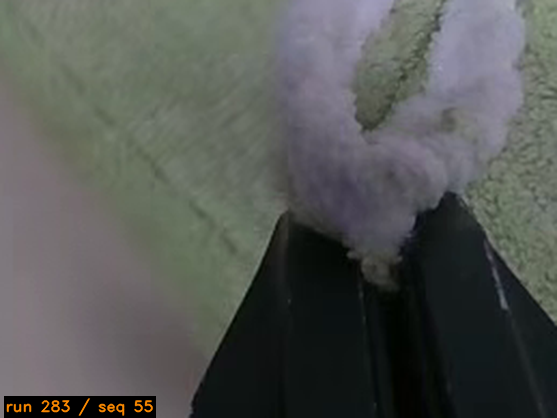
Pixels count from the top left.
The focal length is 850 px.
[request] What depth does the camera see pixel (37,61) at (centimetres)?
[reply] 13.4
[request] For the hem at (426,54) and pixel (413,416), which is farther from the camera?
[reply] hem at (426,54)
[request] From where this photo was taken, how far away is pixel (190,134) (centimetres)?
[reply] 11.3
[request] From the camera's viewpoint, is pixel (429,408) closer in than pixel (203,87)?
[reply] yes
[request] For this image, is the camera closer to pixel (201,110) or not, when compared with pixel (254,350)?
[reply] no
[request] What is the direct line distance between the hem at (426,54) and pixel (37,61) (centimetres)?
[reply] 6.4
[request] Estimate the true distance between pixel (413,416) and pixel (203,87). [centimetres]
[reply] 6.1
